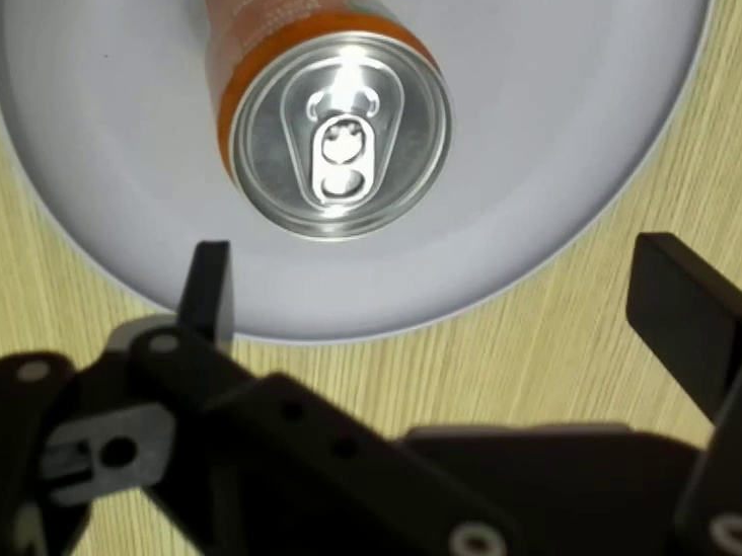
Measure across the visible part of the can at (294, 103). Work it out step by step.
Actual span ≈ 5.2 cm
Opposite edges: (227, 168), (390, 12)
Apparent span = sqrt((390 - 227)^2 + (168 - 12)^2) = 226 px
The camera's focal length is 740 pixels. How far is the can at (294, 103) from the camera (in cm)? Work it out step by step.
Depth = focal length * actual span / apparent span = 740 * 5.2 / 226 = 17.0 cm
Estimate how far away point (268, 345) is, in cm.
34.5
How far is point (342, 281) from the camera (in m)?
0.328
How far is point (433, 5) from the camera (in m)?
0.272
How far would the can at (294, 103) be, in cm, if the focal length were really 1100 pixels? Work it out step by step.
Depth = focal length * actual span / apparent span = 1100 * 5.2 / 226 = 25.3 cm
